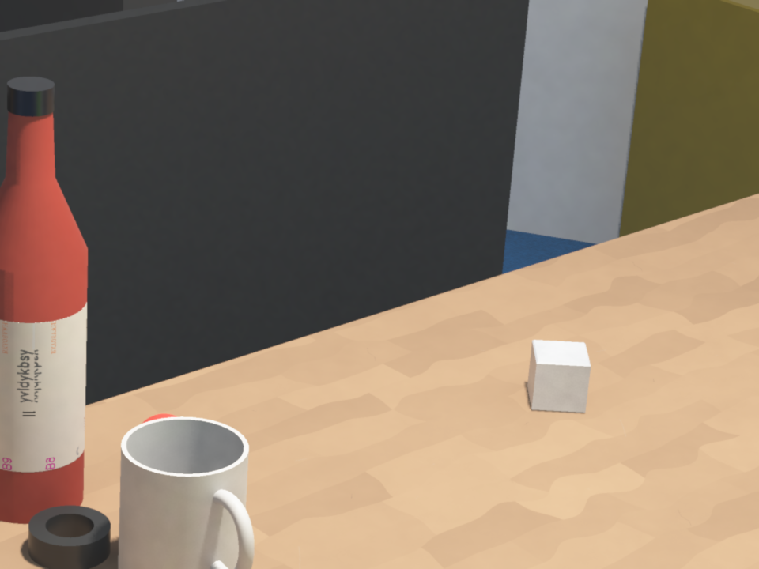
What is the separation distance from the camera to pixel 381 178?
7.574 feet

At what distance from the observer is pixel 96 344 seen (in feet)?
6.92

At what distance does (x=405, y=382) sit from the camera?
1.72m

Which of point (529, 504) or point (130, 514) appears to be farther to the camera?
point (529, 504)

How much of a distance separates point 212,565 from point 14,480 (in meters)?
0.16

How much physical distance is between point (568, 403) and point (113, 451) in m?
0.36

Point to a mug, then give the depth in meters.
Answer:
[184, 503], 1.370 meters

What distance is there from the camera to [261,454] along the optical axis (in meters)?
1.59

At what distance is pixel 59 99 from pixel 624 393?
0.60 m

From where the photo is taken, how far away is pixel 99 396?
7.001 feet

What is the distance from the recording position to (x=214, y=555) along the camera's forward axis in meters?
1.39

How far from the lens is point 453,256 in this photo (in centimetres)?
243.3

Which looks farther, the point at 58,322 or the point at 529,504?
the point at 529,504

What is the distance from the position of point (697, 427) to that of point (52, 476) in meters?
0.51

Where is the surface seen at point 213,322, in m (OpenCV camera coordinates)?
(-0.168, 0.038, 2.208)

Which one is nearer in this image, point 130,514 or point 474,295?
point 130,514

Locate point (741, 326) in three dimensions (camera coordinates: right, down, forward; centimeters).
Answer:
(31.0, 3.6, 186.8)

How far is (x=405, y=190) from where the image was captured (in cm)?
234.1
